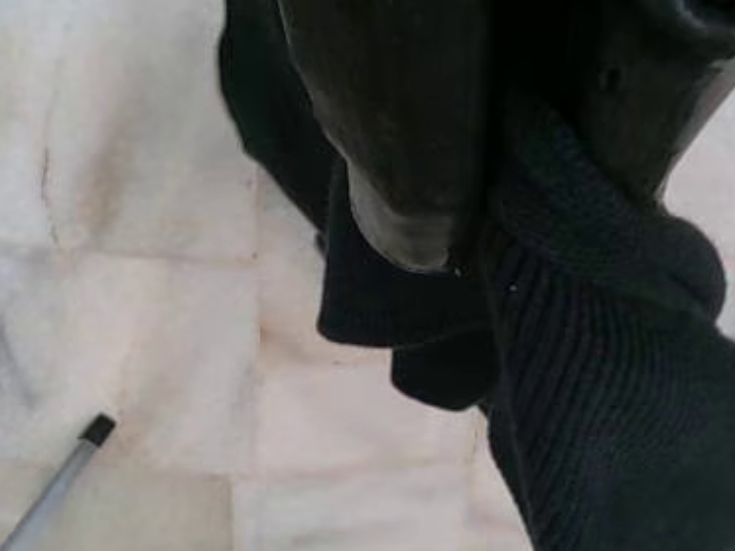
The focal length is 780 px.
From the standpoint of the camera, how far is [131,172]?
0.828 m

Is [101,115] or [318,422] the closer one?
[101,115]

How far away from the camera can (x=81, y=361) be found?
907mm

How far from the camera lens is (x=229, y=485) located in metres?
0.969

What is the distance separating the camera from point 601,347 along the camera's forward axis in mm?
72

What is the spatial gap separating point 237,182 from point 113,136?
0.126 metres

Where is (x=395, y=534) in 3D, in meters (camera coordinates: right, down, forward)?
(0.036, 0.339, 1.005)

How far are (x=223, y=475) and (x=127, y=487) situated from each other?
11.6 cm

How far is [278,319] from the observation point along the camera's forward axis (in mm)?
889

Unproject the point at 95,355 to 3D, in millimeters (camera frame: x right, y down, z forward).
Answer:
(-300, 90, 904)

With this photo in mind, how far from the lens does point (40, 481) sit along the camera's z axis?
96.3 cm

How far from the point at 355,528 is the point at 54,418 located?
0.385 metres

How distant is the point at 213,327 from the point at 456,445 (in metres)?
0.325

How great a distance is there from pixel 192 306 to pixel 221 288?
0.128 feet

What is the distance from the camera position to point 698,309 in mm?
81

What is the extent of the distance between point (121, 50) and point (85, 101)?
0.063 m

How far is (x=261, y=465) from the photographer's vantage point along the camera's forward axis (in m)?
0.960

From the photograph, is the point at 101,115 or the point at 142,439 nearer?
the point at 101,115

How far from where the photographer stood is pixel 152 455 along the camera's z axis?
95.2 cm

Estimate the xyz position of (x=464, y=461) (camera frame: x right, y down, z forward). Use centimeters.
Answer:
(12.2, 23.4, 96.6)
